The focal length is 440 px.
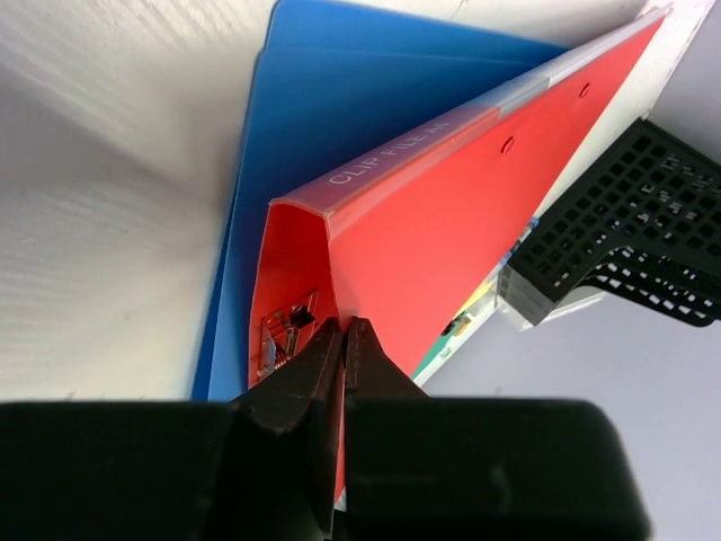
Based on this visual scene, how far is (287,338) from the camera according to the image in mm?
162

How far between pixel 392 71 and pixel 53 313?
13.4 centimetres

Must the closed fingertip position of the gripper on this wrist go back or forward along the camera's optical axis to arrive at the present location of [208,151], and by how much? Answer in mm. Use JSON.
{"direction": "back", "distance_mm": 24}

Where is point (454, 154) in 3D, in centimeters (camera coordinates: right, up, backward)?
(3.1, 4.2, -15.2)

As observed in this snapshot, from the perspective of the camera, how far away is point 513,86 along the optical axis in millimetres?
184

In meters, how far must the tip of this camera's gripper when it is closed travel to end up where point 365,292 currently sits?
0.013

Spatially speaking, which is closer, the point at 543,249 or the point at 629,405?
the point at 543,249

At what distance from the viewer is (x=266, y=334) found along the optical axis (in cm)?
16.2

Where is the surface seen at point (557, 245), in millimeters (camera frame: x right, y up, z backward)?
(243, 39, -551)

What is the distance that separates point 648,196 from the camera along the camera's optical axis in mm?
535

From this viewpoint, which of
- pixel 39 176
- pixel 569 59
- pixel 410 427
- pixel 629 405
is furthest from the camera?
pixel 629 405

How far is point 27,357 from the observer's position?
0.433 feet

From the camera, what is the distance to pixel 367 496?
3.0cm

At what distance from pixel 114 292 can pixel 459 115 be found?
13.3 centimetres

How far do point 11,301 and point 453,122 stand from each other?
145 millimetres

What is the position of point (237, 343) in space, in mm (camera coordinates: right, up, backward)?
(-59, -31, -207)

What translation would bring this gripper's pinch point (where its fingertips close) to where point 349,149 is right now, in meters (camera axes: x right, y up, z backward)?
(0.001, 0.065, -0.018)

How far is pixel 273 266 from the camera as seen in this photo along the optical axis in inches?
5.35

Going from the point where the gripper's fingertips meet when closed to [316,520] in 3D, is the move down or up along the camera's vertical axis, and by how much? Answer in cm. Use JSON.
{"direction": "down", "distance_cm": 2.6}

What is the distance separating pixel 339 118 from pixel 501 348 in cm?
96.9

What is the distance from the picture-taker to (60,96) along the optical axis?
90 millimetres

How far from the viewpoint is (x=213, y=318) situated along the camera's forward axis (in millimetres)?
183

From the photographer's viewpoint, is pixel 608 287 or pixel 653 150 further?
pixel 608 287

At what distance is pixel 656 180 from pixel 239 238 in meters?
0.565

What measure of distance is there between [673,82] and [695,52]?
55 millimetres

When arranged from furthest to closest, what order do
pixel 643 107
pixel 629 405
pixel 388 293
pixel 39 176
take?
pixel 629 405 > pixel 643 107 > pixel 388 293 > pixel 39 176

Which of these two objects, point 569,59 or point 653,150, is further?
point 653,150
